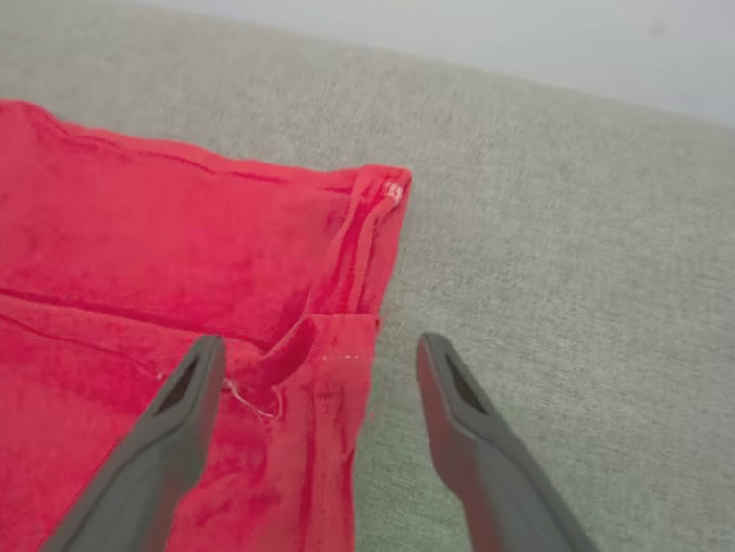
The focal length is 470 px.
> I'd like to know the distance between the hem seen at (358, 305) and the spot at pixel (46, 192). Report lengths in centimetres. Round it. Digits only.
14
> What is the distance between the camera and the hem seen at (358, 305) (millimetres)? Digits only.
176
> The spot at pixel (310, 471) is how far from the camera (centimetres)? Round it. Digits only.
15
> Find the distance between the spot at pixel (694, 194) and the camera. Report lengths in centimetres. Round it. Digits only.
24
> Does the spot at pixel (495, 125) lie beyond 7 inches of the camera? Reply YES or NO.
YES
